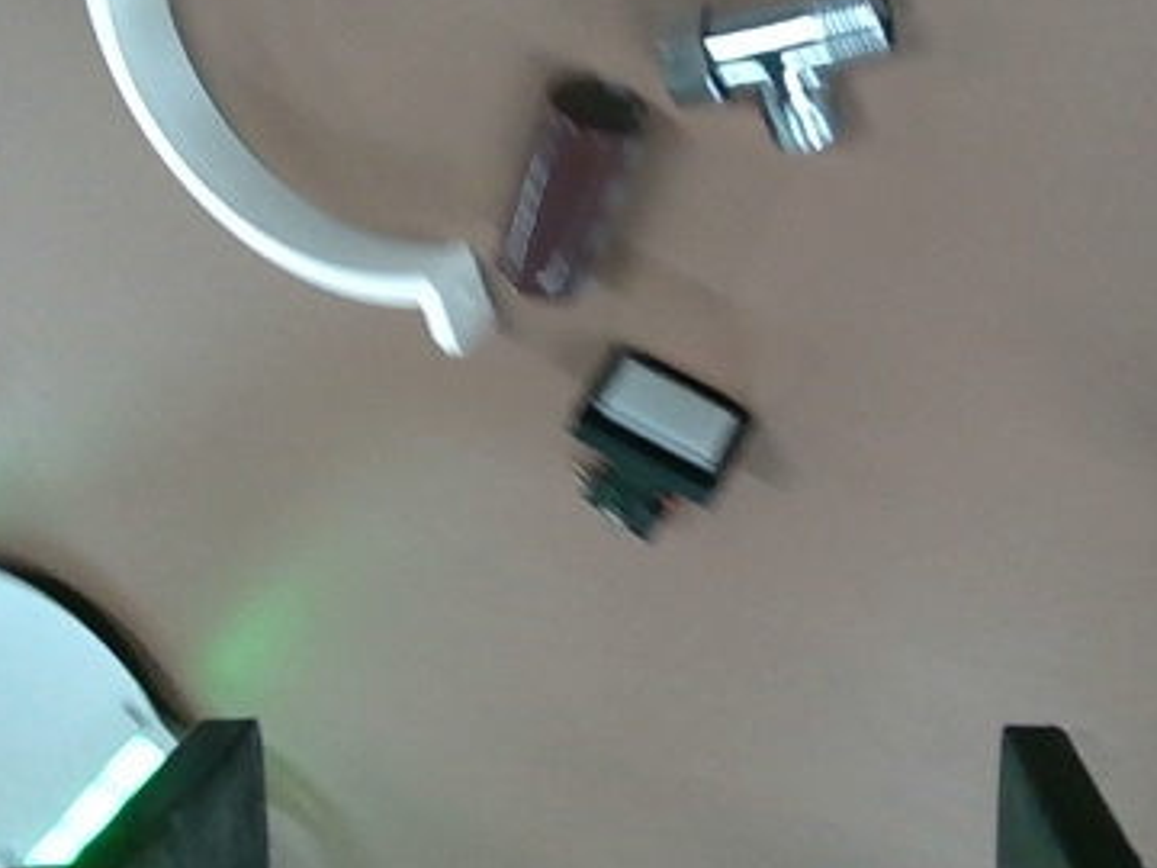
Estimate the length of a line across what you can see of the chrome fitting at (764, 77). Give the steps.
Real span ≈ 5.5 cm
Opposite edges: (670, 95), (882, 57)
Span in pixels = √((882 − 670)² + (95 − 57)²) = 215 px
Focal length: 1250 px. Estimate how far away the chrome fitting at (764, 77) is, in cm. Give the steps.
Distance from the camera = focal length × real span ÷ span in pixels = 1250 × 5.5 ÷ 215 = 32.0 cm
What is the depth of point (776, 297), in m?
0.368
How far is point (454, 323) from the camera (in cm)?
38.4
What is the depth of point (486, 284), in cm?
40.0
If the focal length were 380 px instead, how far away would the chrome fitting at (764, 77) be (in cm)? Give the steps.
Distance from the camera = focal length × real span ÷ span in pixels = 380 × 5.5 ÷ 215 = 9.7 cm
